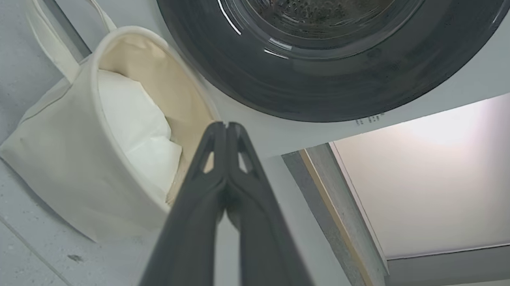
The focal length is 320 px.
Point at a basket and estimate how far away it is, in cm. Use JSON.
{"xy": [60, 156], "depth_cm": 40.4}
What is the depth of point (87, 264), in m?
0.522
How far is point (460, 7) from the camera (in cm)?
40.1
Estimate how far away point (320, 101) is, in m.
0.515
